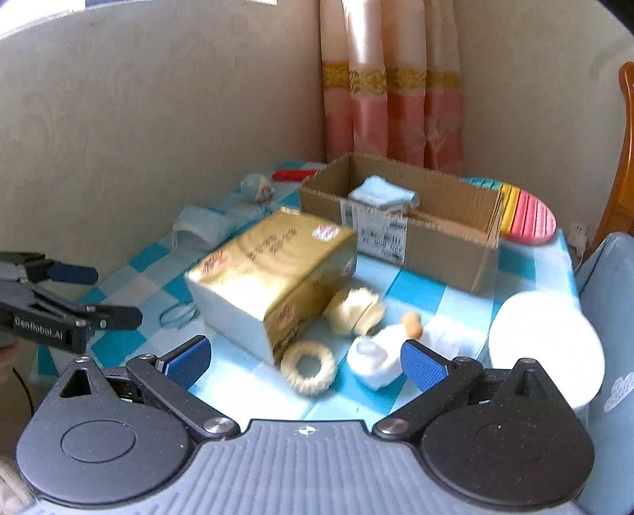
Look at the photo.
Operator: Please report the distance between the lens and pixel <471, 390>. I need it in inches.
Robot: 3.0 in
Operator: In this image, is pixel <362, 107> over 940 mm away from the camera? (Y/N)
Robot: N
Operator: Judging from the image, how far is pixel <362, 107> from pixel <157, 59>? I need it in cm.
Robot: 38.7 cm
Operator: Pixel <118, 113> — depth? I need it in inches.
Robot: 11.1 in
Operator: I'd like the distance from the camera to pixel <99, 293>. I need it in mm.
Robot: 321 mm
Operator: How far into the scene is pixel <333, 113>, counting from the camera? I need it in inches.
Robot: 24.7 in
